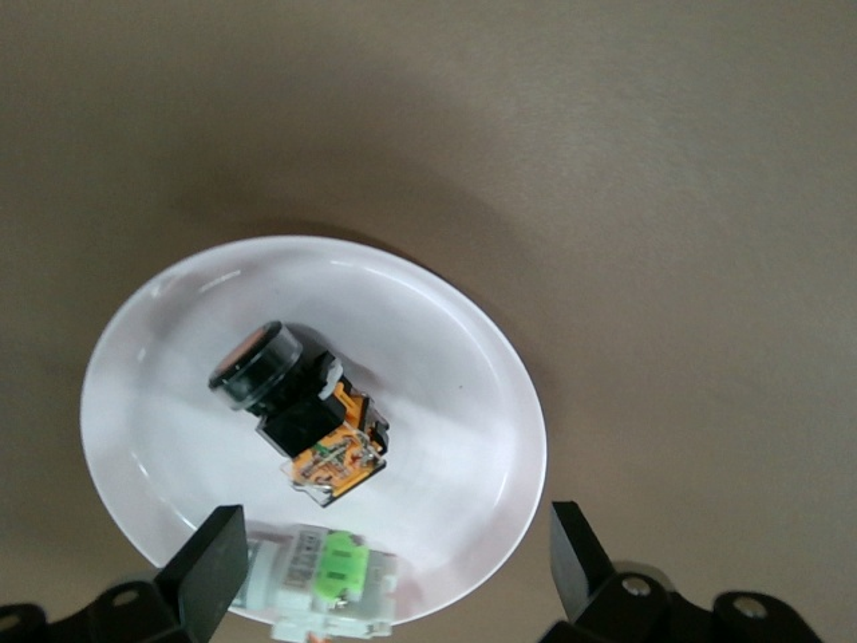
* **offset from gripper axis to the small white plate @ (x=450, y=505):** 20 millimeters to the right, 31 millimeters down
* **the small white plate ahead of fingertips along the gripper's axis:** 67 millimeters
